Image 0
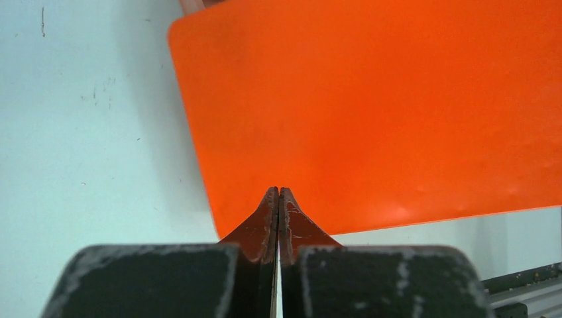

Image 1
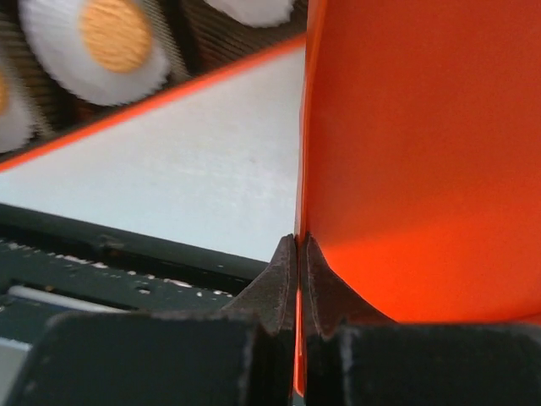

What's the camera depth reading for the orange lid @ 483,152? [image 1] About 17.0 cm.
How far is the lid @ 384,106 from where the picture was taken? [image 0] Looks like 21.7 cm.
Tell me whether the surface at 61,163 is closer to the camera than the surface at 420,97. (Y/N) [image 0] N
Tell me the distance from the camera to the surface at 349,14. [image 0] Roughly 20.9 cm.
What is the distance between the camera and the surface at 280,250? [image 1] Roughly 12.4 cm.
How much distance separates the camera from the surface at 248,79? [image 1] Roughly 26.2 cm from the viewpoint.
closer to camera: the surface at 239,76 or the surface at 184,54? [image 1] The surface at 184,54 is the nearer one.
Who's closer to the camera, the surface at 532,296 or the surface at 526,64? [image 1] The surface at 526,64.
